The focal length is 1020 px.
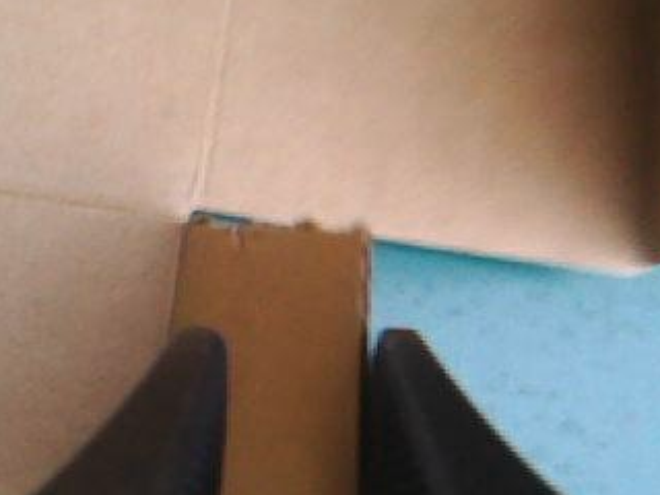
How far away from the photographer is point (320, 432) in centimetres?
11.5

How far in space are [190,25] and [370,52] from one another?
42 millimetres

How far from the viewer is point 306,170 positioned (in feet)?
0.72

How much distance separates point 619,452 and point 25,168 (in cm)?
15.2

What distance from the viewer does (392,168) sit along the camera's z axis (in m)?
0.23

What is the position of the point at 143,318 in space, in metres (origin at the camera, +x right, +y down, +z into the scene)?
(-0.037, 0.014, 0.204)

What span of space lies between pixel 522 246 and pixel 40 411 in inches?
4.44

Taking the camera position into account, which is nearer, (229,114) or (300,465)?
(300,465)

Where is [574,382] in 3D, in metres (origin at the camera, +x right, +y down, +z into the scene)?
(0.057, 0.031, 0.248)

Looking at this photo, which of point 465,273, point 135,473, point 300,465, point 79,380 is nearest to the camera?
point 135,473

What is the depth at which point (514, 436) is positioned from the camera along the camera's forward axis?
0.24 m

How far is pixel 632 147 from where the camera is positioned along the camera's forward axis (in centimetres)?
25.3

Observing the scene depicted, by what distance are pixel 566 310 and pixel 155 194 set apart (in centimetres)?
10.4

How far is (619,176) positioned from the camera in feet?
0.83

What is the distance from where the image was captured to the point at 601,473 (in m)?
0.25

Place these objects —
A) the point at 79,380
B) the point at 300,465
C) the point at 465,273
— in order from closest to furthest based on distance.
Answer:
1. the point at 300,465
2. the point at 79,380
3. the point at 465,273

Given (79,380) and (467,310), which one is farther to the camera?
(467,310)

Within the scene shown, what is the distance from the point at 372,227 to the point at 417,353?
113 millimetres

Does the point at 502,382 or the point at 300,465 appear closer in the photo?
the point at 300,465

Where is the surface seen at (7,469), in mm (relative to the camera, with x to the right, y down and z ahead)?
(-60, 41, 193)

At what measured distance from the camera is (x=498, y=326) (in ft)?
0.79

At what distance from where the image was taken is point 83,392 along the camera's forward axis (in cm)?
19.9

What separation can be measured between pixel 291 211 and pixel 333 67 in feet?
0.11
